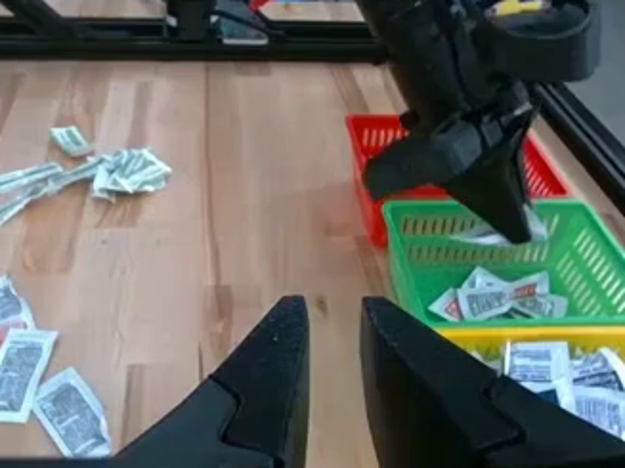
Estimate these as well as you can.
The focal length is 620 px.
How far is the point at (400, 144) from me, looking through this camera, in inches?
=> Its depth is about 12.1 in.
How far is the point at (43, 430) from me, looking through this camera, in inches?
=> Its depth is about 13.3 in.
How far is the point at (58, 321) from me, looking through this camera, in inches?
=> Its depth is about 15.6 in.
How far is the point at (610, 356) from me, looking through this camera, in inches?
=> Its depth is about 13.2 in.
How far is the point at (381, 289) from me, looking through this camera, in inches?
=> Its depth is about 17.6 in.
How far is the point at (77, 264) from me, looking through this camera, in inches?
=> Its depth is about 17.2 in.
